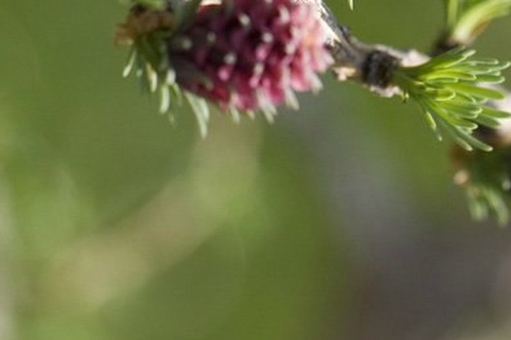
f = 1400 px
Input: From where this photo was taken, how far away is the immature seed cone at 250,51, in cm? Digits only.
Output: 10.4
